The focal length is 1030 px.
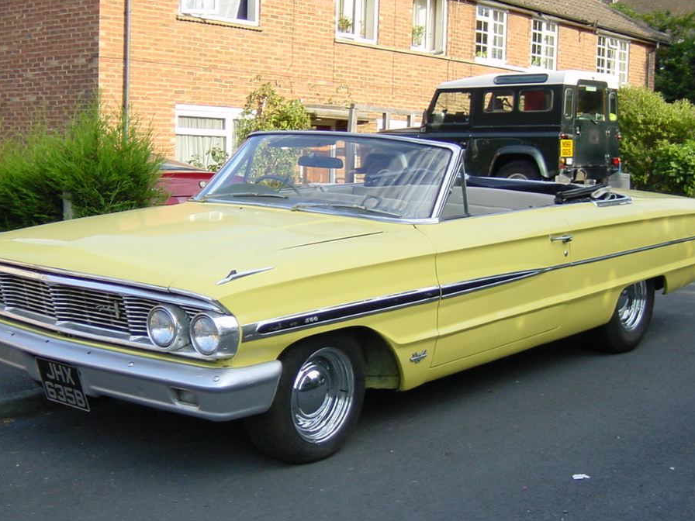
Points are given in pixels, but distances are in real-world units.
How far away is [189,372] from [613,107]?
13880 millimetres

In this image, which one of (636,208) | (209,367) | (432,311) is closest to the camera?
(209,367)

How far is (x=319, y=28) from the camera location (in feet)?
62.6

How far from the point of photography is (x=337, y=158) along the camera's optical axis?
606cm

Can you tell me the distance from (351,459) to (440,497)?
0.64 metres

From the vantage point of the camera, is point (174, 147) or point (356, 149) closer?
point (356, 149)

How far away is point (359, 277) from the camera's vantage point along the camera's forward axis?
4.94 metres

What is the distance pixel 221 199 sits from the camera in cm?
624

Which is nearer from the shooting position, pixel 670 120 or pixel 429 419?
pixel 429 419

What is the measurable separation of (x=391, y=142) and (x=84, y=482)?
2.60 meters

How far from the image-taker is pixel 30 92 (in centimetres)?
1696

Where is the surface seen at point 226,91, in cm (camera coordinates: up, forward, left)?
(287, 1759, 204)

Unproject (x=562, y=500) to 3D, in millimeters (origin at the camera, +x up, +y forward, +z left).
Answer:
(-1060, 4540, -950)

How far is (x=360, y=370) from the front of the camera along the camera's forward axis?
5106 millimetres

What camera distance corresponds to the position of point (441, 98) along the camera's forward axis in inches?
677

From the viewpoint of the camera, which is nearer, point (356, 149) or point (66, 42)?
point (356, 149)

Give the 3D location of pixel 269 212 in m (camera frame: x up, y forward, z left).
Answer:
(0.27, 5.82, 0.44)

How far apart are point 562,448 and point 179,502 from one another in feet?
6.60

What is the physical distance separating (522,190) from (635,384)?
1.73 meters

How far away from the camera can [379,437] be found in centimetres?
541

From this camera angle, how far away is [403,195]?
5784mm

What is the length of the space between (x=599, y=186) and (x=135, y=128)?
395cm

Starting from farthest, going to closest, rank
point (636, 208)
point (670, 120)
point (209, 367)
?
point (670, 120) → point (636, 208) → point (209, 367)
